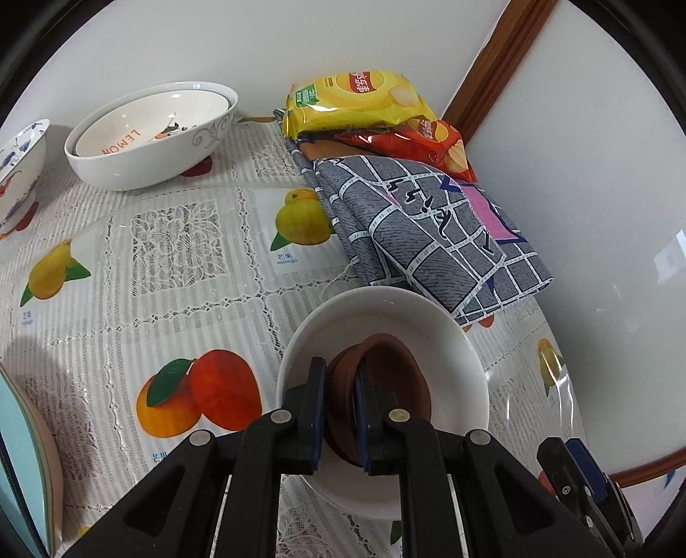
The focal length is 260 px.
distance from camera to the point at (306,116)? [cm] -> Maybe 24.7 cm.
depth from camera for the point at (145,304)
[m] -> Approximately 0.147 m.
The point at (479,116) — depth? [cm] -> It's about 38.2 cm away.
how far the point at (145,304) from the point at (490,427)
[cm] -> Around 29.2 cm, point to point.
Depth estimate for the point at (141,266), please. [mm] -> It's roughly 158 mm from the lens.
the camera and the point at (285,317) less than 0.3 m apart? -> yes
